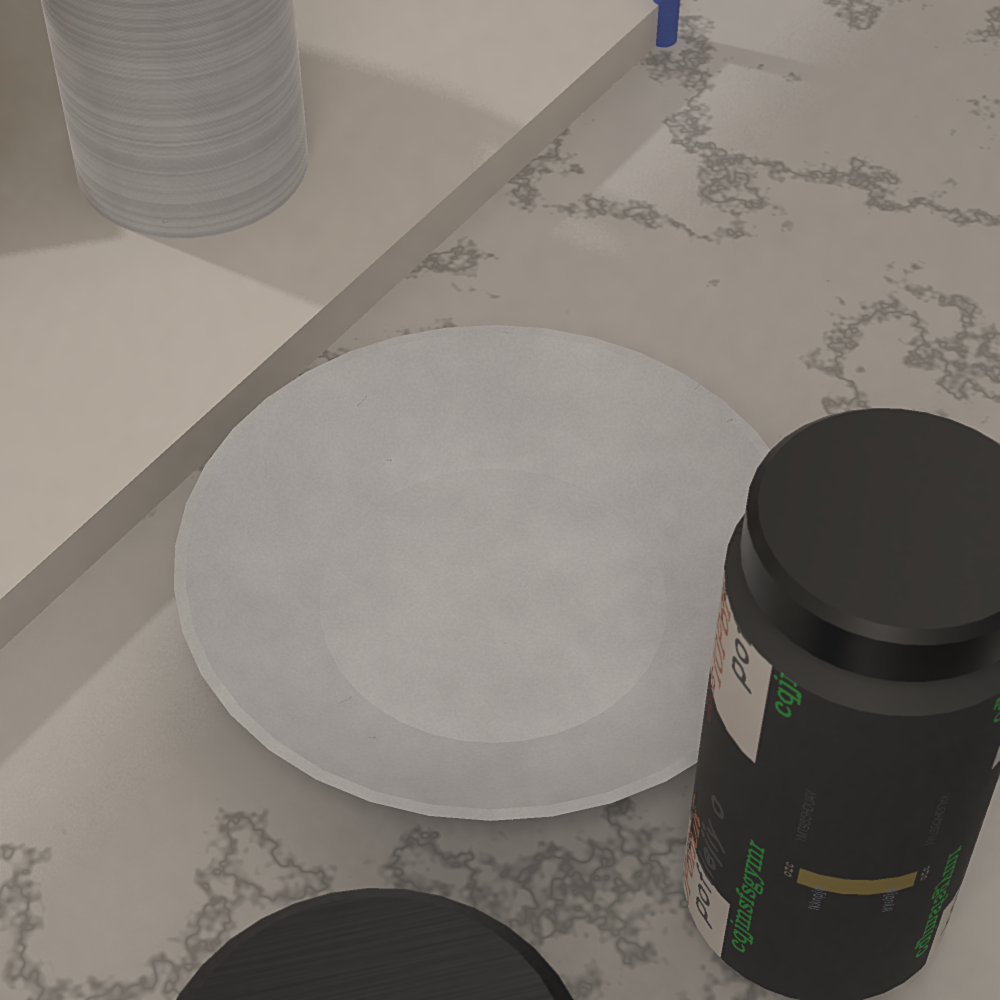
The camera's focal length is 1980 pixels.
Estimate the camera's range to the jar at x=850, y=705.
35.9 cm
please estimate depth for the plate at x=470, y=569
52.5 cm
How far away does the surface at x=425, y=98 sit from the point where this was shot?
63.7 cm
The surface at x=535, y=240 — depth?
61.7 cm
